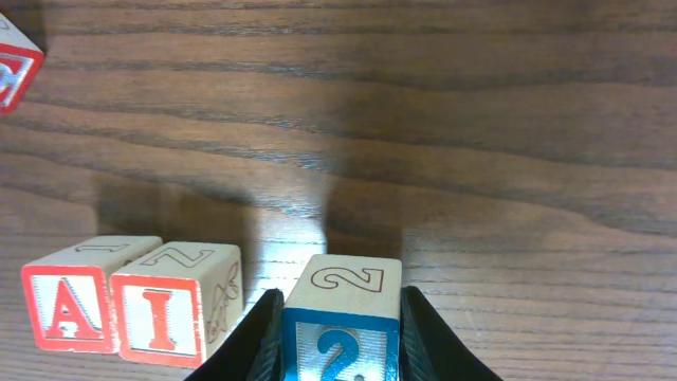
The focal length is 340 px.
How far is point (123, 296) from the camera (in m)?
0.103
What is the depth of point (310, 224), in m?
0.123
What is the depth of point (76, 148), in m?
0.130
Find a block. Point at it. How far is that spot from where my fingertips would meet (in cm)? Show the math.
Where the fingertips would meet: pixel (334, 315), depth ≈ 9.5 cm
Block: pixel (342, 306), depth ≈ 8.3 cm
Forward = object depth - fingertip depth = 8.3 - 9.5 = -1.2 cm
Right of the fingertips ≈ 0.2 cm
Down from the fingertips ≈ -0.6 cm
Straight-line distance = √(forward² + right² + down²) = √((-1.2)² + 0.2² + (-0.6)²) = 1.4 cm
